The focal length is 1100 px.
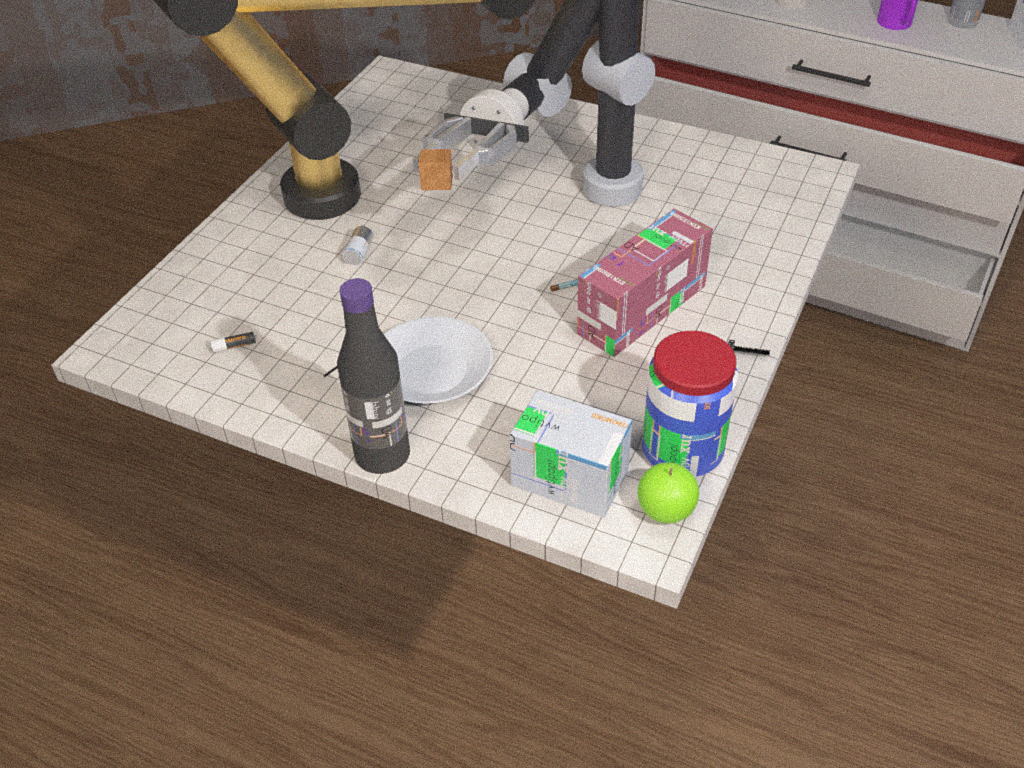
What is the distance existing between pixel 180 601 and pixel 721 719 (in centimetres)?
105.9

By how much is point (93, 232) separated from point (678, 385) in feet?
7.784

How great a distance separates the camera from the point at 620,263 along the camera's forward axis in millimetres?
1249

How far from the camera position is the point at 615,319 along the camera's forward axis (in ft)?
4.036

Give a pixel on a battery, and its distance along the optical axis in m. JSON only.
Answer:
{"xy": [233, 341], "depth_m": 1.288}

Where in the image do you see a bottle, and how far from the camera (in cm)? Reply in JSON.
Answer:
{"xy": [371, 384], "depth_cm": 106.3}

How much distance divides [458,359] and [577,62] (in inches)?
99.34

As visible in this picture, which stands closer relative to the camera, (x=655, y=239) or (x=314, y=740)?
(x=655, y=239)

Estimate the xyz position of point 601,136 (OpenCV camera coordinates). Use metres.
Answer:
(0.115, -0.319, 1.421)

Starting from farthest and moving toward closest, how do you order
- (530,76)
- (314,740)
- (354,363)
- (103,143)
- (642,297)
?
(103,143) → (314,740) → (530,76) → (642,297) → (354,363)

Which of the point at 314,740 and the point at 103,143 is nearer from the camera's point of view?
the point at 314,740

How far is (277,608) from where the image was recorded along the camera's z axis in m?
2.148

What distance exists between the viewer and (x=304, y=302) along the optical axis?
53.22 inches

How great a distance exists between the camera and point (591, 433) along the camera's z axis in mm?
1083

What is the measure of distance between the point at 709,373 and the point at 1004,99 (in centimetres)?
145.4

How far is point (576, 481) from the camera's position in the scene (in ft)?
3.577

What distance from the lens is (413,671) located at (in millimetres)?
2046

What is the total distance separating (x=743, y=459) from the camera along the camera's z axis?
7.826 feet

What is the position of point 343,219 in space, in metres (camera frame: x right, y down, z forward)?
(-0.224, -0.219, 1.467)
